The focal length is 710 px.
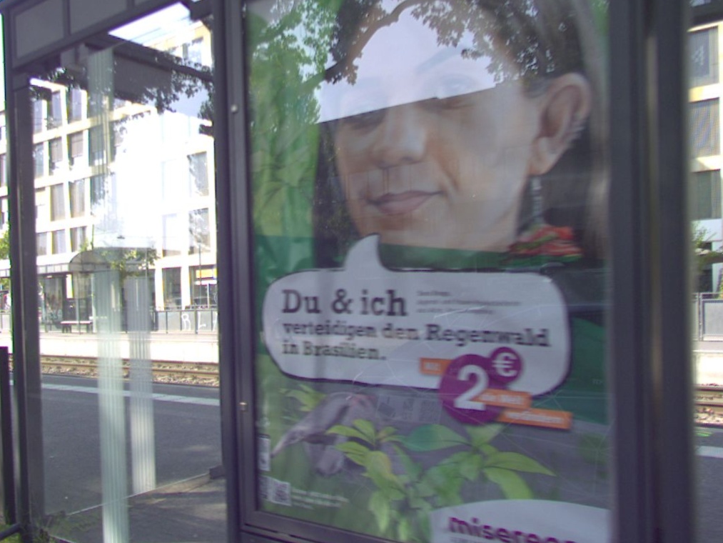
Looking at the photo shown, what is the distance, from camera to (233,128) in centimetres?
240

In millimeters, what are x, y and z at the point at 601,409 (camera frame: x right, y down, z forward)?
(3001, 1728, 9721)

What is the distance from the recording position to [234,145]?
2362mm

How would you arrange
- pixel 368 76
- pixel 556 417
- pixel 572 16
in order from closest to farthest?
1. pixel 572 16
2. pixel 368 76
3. pixel 556 417

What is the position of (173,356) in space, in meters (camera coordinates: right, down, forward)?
(-4.76, 2.08, 17.43)

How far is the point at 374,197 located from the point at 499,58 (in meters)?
0.50

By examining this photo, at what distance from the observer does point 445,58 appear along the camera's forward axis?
212cm

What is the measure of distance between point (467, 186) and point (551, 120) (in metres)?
0.27

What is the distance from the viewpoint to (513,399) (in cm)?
1057

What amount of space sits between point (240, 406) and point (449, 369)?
24.3 ft

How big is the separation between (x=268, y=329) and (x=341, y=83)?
804 mm

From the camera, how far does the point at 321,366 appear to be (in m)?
15.1

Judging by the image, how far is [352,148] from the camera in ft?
7.28

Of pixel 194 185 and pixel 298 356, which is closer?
pixel 298 356

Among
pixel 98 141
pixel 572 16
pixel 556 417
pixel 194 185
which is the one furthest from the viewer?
pixel 194 185

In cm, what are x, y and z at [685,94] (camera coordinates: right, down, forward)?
(69, -37, 171)

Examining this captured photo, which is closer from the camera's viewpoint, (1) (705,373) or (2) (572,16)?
(1) (705,373)

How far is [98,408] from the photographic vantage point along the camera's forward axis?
6990 mm

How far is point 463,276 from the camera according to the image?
209 cm

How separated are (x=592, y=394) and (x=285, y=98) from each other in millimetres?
9970

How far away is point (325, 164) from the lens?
226cm

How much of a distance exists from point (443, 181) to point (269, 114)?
0.64 meters

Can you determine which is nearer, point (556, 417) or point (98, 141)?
point (98, 141)
